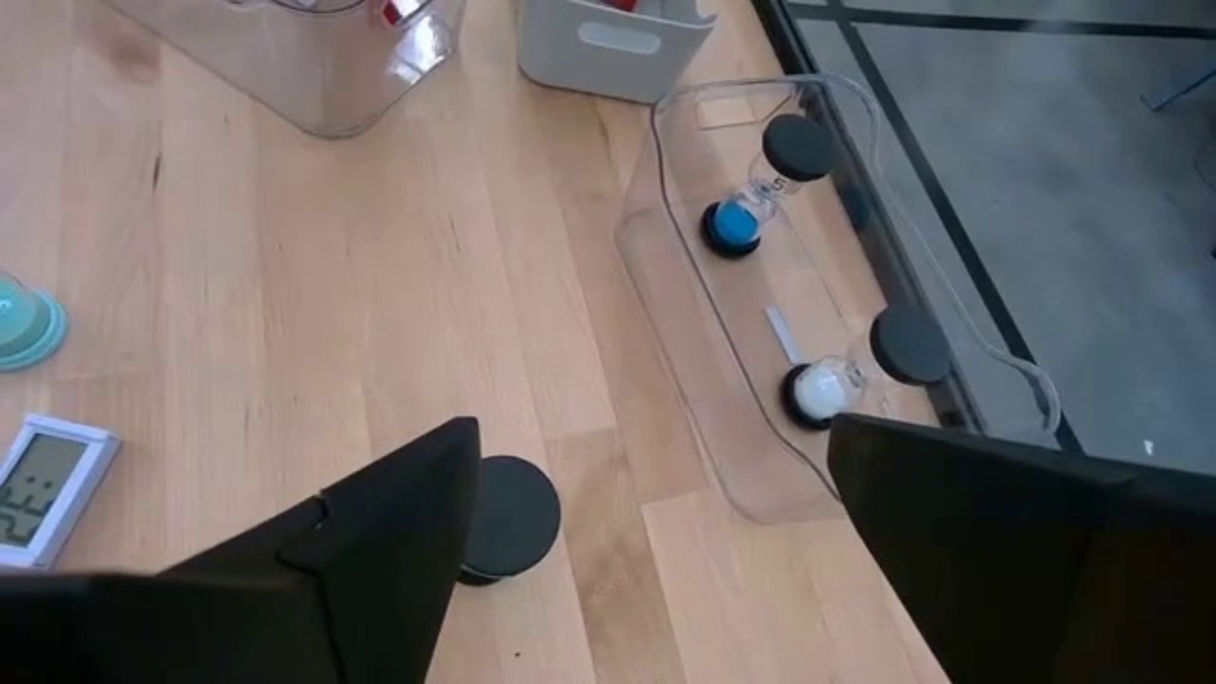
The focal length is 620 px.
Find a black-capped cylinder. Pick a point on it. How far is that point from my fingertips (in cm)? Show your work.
Where the fingertips would meet: at (666, 445), depth ≈ 10.9 cm
Black-capped cylinder: at (502, 513), depth ≈ 24.0 cm
Forward = object depth - fingertip depth = 24.0 - 10.9 = 13.1 cm
Right of the fingertips ≈ -5.1 cm
Down from the fingertips ≈ 4.9 cm
Total distance = sqrt(forward^2 + right^2 + down^2) = sqrt(13.1^2 + (-5.1)^2 + 4.9^2) = 14.9 cm
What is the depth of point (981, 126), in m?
2.082
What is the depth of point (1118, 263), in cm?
199.0
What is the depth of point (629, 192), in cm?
45.0
